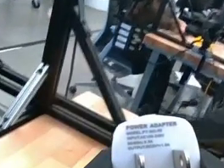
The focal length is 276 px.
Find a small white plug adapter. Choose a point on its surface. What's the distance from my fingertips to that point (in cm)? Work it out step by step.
Where the fingertips would meet: pixel (156, 162), depth ≈ 10.9 cm
Small white plug adapter: pixel (156, 158), depth ≈ 9.4 cm
Forward = object depth - fingertip depth = 9.4 - 10.9 = -1.5 cm
Right of the fingertips ≈ -0.2 cm
Down from the fingertips ≈ -0.4 cm
Total distance = √(forward² + right² + down²) = √((-1.5)² + (-0.2)² + (-0.4)²) = 1.6 cm
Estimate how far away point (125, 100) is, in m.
2.307
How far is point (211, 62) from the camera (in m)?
1.676
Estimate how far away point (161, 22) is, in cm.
190.0
